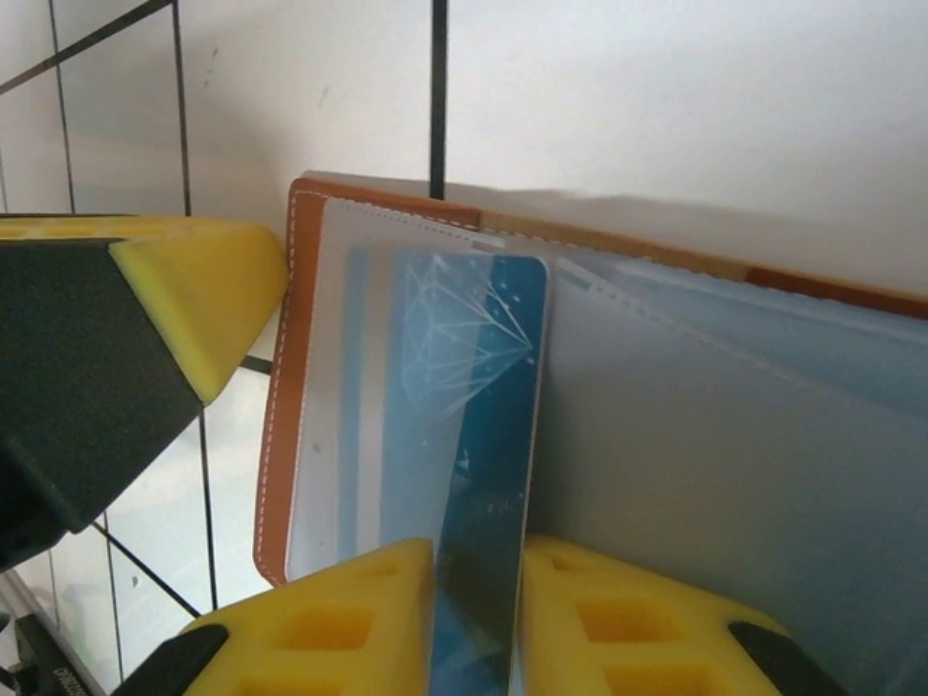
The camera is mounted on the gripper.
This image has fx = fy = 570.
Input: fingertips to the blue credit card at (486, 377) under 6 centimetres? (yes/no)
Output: yes
